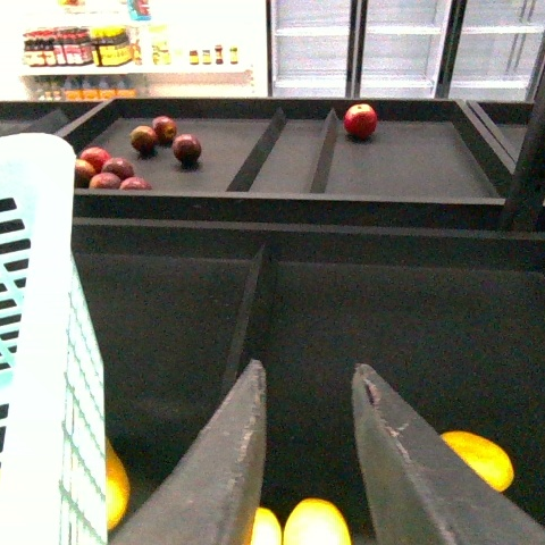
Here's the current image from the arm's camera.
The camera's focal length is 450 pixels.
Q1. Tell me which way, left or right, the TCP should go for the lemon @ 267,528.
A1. left

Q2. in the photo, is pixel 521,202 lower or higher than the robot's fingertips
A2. Pixel 521,202 is higher in the photo.

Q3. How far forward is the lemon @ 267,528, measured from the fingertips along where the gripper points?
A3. That'd be 18.6 centimetres.

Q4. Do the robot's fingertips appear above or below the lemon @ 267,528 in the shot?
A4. The robot's fingertips appear above the lemon @ 267,528 in the shot.

